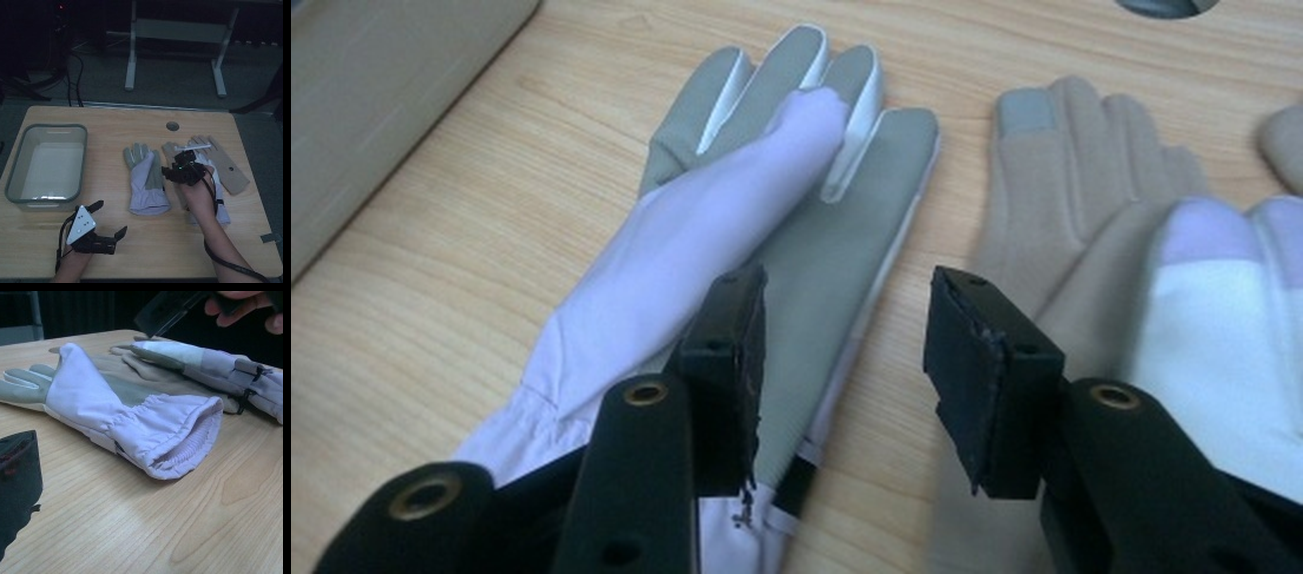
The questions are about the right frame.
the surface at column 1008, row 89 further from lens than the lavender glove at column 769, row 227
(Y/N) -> Y.
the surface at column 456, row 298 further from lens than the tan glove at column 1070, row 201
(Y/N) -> Y.
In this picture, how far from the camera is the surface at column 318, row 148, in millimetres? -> 221 millimetres.
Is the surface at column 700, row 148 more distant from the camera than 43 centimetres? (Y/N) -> N.
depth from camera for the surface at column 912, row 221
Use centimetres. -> 20.8 centimetres.
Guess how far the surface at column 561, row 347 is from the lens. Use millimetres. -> 170 millimetres.
